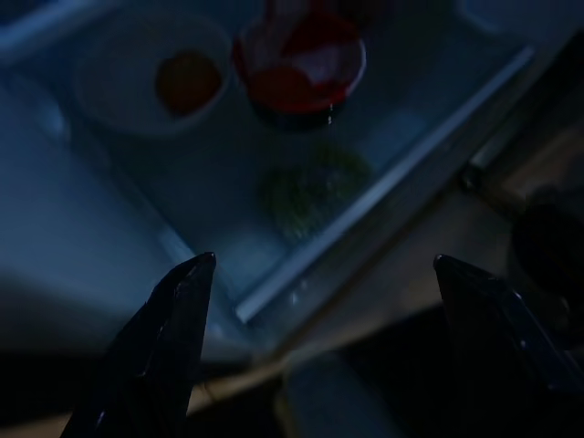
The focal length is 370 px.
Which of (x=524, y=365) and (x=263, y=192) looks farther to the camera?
(x=263, y=192)

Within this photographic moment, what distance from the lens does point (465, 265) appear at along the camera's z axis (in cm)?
9.1

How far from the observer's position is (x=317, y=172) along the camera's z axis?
0.382 meters

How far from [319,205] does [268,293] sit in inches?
4.46

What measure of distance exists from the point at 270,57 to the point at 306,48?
37 millimetres

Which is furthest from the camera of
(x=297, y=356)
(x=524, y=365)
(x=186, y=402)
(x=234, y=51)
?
(x=297, y=356)

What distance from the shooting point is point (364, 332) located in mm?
620

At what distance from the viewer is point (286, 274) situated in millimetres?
295

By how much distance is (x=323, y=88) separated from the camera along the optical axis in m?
0.349

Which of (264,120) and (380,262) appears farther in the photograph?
(380,262)

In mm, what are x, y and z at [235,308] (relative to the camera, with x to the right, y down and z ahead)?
(-48, 77, 314)

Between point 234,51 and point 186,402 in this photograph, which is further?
point 234,51

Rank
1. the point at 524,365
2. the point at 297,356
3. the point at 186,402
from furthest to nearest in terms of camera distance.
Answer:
the point at 297,356, the point at 186,402, the point at 524,365

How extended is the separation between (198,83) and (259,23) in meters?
0.089

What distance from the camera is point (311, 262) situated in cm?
30.3

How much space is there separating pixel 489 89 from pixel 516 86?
0.108 meters

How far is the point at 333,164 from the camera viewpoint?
15.21 inches

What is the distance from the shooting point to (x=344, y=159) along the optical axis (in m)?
0.389

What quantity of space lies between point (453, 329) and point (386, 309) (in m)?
0.571

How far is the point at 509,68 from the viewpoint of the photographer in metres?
0.432

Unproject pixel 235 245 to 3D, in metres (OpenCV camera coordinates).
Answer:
(-0.054, 0.026, 0.353)

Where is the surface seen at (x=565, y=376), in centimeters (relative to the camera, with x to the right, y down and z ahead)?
(4.6, 2.7, 6.1)
